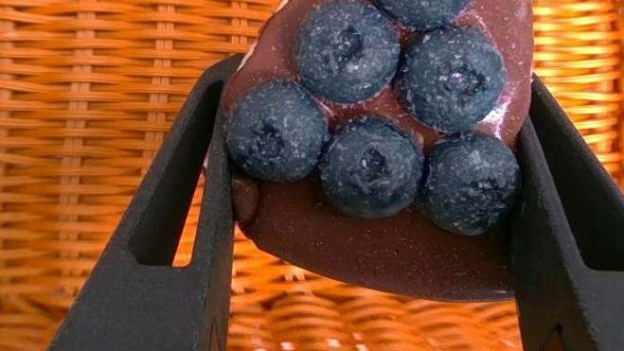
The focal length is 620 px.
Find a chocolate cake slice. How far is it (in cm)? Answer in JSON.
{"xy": [393, 50], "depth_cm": 8.9}
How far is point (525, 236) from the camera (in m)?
0.09
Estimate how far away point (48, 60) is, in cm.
19.3
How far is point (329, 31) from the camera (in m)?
0.09
